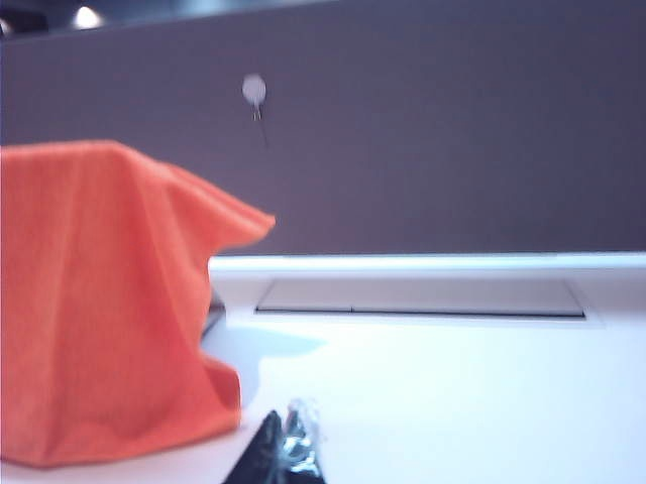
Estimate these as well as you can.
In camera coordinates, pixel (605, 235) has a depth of 22.5 inches.
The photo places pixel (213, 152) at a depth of 24.9 inches.
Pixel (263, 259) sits 26.8 inches from the camera.
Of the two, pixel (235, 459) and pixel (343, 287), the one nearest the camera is pixel (235, 459).
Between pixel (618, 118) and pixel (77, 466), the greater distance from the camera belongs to pixel (618, 118).
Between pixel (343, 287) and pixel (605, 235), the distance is 13.0 inches.
